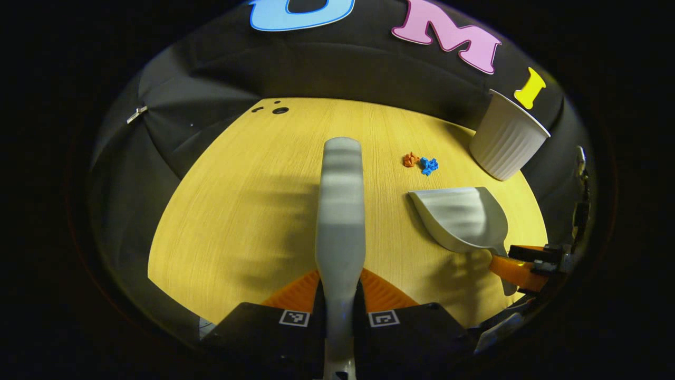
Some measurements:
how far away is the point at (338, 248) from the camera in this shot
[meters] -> 0.110
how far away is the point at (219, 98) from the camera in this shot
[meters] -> 0.424
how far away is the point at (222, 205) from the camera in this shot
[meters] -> 0.248
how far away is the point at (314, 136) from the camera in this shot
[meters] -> 0.380
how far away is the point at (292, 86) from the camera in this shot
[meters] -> 0.454
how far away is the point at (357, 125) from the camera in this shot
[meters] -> 0.422
